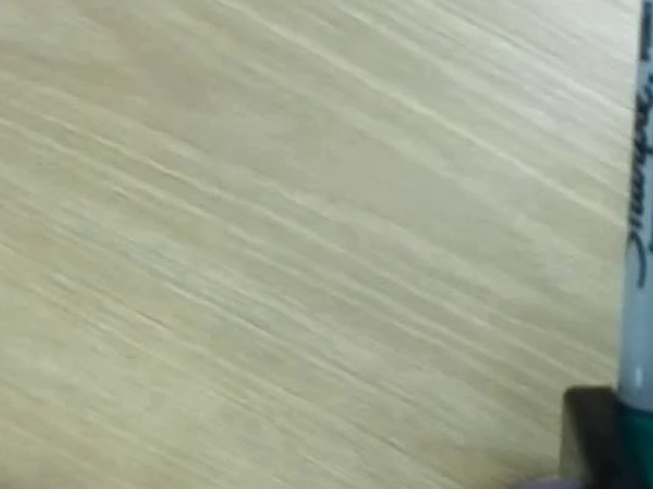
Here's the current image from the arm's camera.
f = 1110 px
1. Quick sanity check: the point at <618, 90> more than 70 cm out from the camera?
no
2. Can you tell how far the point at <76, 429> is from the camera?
43.2 cm
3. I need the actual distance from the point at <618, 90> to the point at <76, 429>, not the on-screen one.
23.7 cm
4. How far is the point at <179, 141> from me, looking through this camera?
41.2 cm
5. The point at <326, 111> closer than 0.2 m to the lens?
no
